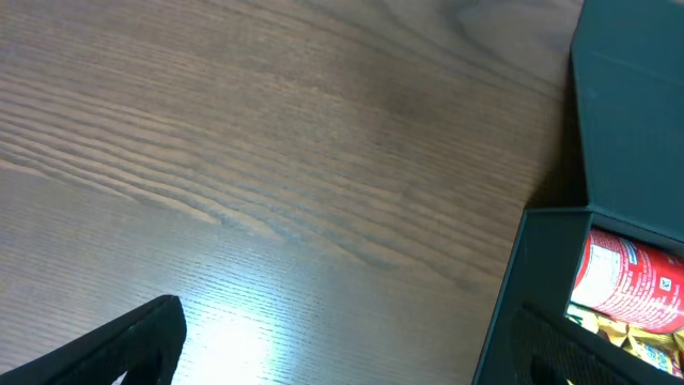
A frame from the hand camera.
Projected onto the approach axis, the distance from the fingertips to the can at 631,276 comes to 13.3 cm.
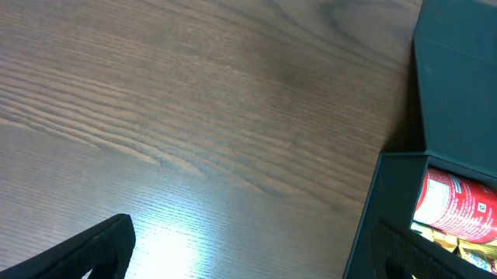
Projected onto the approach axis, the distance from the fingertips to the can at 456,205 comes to 12.7 cm.
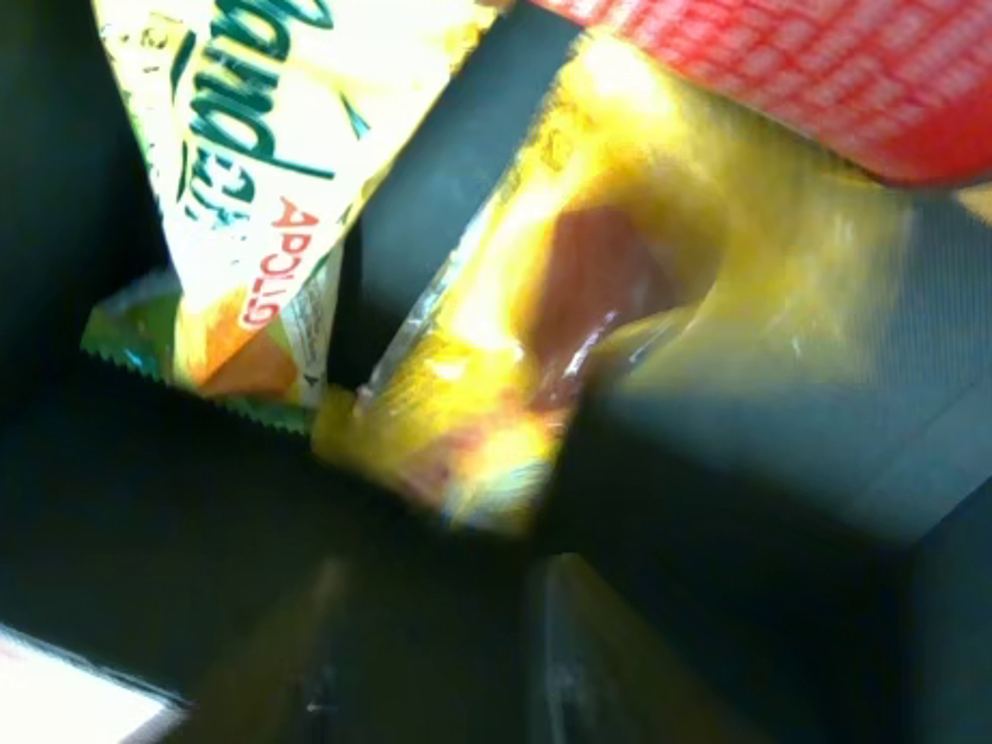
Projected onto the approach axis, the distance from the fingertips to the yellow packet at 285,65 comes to 2.3 cm.
